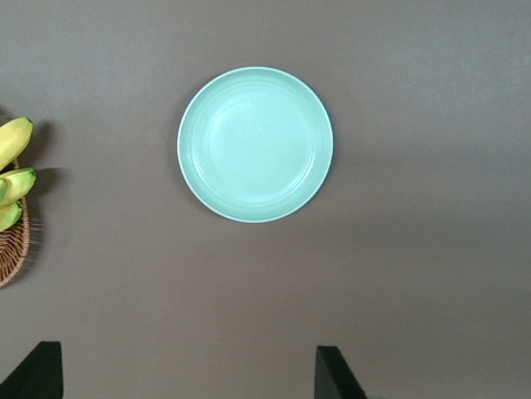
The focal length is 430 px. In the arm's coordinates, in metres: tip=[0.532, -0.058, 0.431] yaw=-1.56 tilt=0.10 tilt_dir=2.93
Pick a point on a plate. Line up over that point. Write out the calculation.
Plate: at (255, 135)
Where the gripper would land: (215, 195)
Offset right in the picture ≈ 0.055 m
Offset up in the picture ≈ 0.078 m
Picture right, in the arm's axes = (cos(yaw), sin(yaw)) = (cos(-1.56), sin(-1.56)) = (0.011, -1.000)
Picture up, in the arm's axes = (-sin(yaw), cos(yaw)) = (1.000, 0.011)
Move = offset right × picture right + offset up × picture up = 0.055 × (0.011, -1.000) + 0.078 × (1.000, 0.011) = (0.079, -0.054) m
Target = tip + move = (0.532, -0.058) + (0.079, -0.054) = (0.611, -0.112) m
Distance to move = √(0.079² + (-0.054)²) = 0.096 m
Lined up already (within 0.02 m)? 0.096 ≥ 0.02, so no
